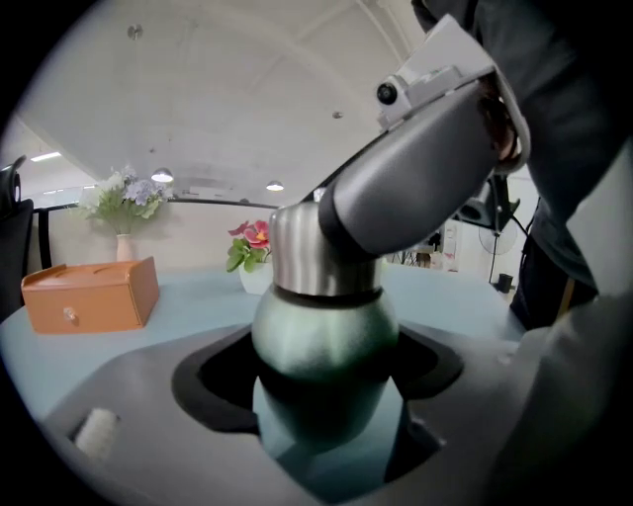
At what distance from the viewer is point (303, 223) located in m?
0.065

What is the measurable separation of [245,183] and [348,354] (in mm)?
5816

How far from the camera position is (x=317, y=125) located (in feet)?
8.794

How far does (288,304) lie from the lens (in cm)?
7.2

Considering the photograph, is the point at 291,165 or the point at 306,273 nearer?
the point at 306,273

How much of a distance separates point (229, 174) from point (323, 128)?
319.9 centimetres

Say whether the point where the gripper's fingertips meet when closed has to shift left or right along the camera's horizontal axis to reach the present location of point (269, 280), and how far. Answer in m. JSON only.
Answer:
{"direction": "left", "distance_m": 0.103}

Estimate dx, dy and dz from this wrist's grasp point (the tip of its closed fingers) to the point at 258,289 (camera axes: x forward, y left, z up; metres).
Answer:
(0.170, 0.128, -0.023)

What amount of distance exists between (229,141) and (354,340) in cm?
436.3

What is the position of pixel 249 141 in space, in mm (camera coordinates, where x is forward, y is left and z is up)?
(2921, 1657, 2631)

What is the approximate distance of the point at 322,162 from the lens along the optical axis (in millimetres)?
3957

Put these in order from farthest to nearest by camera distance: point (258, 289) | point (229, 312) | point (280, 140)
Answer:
1. point (280, 140)
2. point (258, 289)
3. point (229, 312)

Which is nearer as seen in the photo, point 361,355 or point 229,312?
point 361,355

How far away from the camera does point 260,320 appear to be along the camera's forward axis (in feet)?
0.265

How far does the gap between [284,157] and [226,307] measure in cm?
442.1

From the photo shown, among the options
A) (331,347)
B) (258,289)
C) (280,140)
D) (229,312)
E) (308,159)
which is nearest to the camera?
(331,347)

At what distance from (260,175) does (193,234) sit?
4.805 m

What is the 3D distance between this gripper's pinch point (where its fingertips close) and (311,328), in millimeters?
48

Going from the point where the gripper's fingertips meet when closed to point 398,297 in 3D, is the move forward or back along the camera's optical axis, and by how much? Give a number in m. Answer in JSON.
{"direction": "forward", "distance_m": 0.177}

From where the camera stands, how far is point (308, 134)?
2.952 meters

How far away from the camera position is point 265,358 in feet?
0.241

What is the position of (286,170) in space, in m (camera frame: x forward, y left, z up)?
(4.235, 1.003, 2.501)

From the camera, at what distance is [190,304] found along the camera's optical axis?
21.0 centimetres

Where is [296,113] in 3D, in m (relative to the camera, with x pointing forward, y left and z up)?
(2.335, 0.451, 2.770)

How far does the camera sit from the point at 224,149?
2.984 meters

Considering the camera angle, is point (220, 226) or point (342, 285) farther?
point (220, 226)

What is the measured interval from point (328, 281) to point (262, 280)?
23.8 cm
